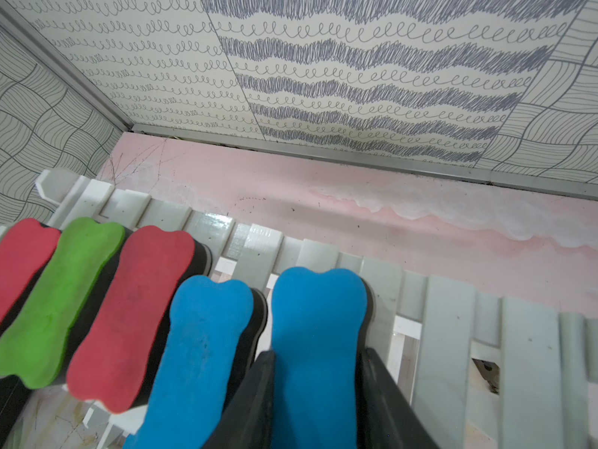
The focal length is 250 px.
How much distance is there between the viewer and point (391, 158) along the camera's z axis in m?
0.47

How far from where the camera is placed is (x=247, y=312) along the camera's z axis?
0.346 ft

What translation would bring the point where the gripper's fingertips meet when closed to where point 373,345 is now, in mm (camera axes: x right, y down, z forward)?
(26, -1, 10)

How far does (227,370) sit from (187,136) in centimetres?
60.5

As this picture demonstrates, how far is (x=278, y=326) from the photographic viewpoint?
9.7 centimetres

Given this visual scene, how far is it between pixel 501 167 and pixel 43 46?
0.85 metres

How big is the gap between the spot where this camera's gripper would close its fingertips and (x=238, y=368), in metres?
0.03

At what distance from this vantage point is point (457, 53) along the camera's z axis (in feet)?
0.92

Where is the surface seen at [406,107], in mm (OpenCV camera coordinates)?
(163, -163, 365)

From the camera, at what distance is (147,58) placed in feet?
1.48

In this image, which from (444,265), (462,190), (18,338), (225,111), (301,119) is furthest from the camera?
(225,111)

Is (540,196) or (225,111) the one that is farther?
(225,111)

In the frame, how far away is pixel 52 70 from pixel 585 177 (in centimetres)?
97.3

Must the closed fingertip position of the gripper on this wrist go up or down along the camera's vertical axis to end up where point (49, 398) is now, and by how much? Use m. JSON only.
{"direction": "down", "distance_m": 0.209}

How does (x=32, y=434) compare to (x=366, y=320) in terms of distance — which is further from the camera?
(x=32, y=434)

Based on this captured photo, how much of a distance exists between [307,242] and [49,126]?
69.0 cm

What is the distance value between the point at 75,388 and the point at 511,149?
0.52 meters

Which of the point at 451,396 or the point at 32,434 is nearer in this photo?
the point at 451,396

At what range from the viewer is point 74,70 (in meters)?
0.54

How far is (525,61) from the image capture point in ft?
0.86

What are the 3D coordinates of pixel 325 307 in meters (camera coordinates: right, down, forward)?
(0.010, 0.029, 0.094)

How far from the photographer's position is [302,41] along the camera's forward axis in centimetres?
32.9

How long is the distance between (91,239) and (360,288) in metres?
0.14

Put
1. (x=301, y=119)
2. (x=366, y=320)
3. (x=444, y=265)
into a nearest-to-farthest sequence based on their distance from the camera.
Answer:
(x=366, y=320) < (x=444, y=265) < (x=301, y=119)

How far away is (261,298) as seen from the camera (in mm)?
115

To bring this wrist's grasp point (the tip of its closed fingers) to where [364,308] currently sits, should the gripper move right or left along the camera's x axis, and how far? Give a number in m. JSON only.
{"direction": "right", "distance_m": 0.018}

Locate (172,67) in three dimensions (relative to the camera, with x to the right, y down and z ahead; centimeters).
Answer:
(-22.0, -25.7, 45.0)
